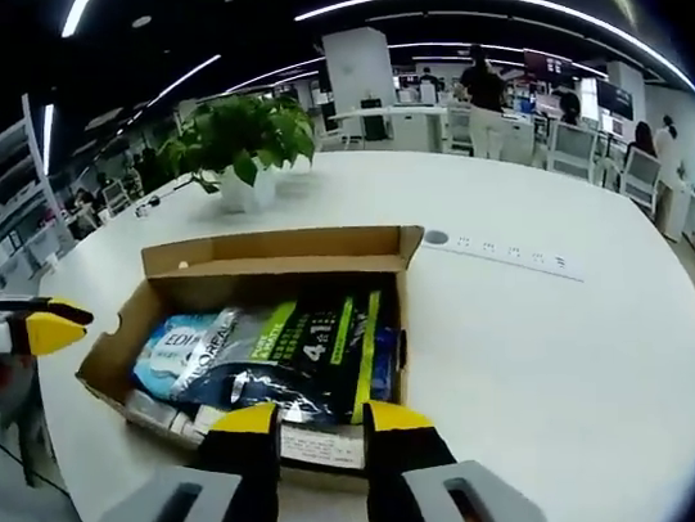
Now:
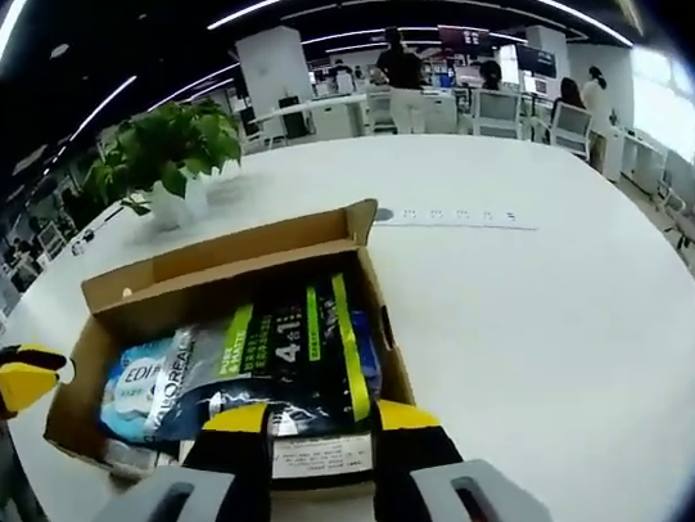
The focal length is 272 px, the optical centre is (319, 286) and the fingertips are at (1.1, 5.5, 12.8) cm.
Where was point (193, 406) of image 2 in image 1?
[220, 379]
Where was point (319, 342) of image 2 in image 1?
[343, 349]
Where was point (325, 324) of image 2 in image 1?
[353, 334]
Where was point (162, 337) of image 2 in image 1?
[208, 312]
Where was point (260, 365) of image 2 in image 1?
[287, 357]
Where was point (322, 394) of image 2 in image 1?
[331, 394]
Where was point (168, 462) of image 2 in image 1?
[184, 422]
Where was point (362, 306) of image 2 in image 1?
[392, 325]
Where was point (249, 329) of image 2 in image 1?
[287, 323]
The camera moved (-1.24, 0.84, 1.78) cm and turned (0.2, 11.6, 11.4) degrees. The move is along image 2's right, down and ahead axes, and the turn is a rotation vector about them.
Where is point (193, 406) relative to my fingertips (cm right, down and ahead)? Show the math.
Same point in image 1: (220, 379)
Lens distortion: too large to triangulate
Depth by eye: about 14.7 cm
Right of the camera: about -8.0 cm
Down from the camera: about 7.7 cm
Offset = (right, down, depth) - fingertips = (-8.0, 7.7, 14.7) - (1.1, 5.5, 12.8) = (-9.1, 2.2, 1.9) cm
Would the fingertips close on that exact spot? no
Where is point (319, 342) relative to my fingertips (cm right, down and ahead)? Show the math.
Same point in image 1: (343, 349)
Lens distortion: small
With the camera's turn undone = (343, 349) rotated by (-0.2, -11.6, -11.4) degrees = (300, 349)
Parallax in x = 300 - 319 = -19 px
Pixels from centre = 300 - 319 = -19 px
Depth = (focal length * move right - pixels from centre * move ahead) / parallax = (272 * (-1.24) - (-19) * 1.78) / (-19) = (-337.28 - (-33.82)) / (-19) = -303.46 / (-19) = 16.0 cm
Right of the camera = (x - centre x) * depth / focal length = (319 - 319) * 16.0 / 272 = 0.0 cm
Down from the camera = (y - centre y) * depth / focal length = (342 - 286) * 16.0 / 272 = 3.3 cm
Offset = (right, down, depth) - fingertips = (0.0, 3.3, 16.0) - (1.1, 5.5, 12.8) = (-1.1, -2.2, 3.2) cm
Would the fingertips close on that exact spot? no
